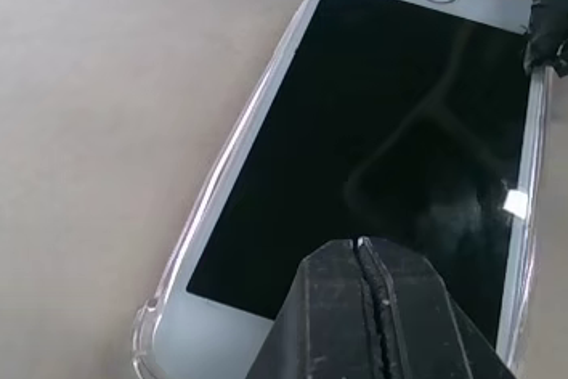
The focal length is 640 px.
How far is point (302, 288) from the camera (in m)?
0.08
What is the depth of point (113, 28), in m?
0.14
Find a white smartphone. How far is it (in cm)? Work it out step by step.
Pixel: (390, 121)
Edges: (214, 167), (530, 252)
Size in pixels = √((530 - 214)² + (252 - 167)²) = 327 px
Physical size ≈ 6.0 cm
Depth = focal length · physical size / size in pixels = 640 · 6.0 / 327 = 11.7 cm
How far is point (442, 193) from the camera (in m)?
0.12
